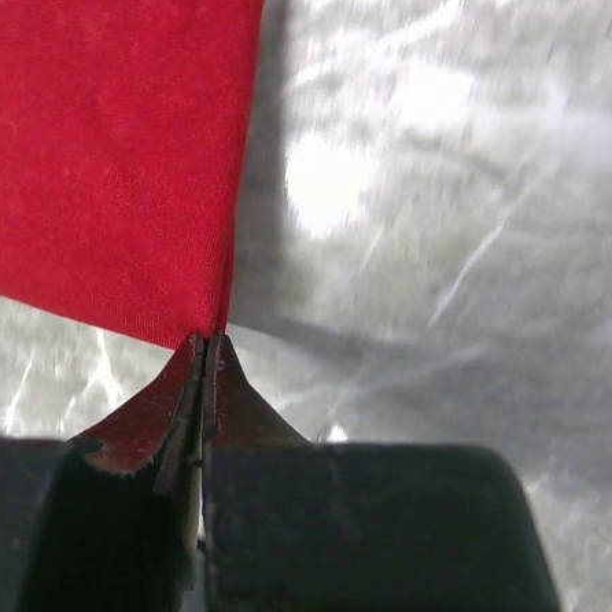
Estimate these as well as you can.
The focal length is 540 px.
What is the current distance between the fingertips and the red cloth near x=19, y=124 (centimetres)? No need to be exact. Leave out the unit.
=> 10
